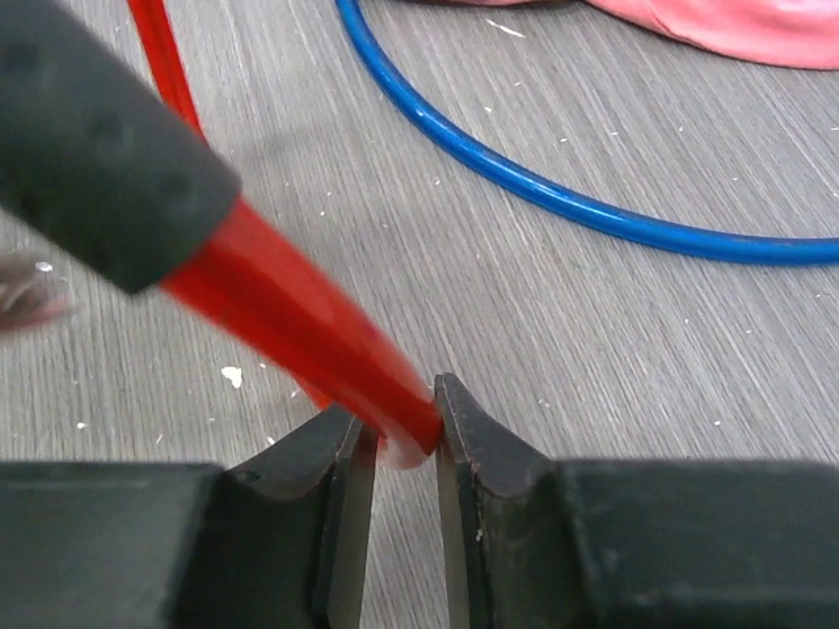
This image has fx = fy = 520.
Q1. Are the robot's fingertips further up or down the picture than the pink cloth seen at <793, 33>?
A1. The robot's fingertips are further down in the picture.

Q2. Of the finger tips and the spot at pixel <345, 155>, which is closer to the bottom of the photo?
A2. The finger tips are nearer the bottom of the photo than the spot at pixel <345, 155>.

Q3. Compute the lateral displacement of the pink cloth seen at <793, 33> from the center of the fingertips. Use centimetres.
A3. 21.0 cm to the right or so.

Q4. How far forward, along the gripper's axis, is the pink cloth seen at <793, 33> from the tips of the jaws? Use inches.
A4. 8.5 in from the fingertips.

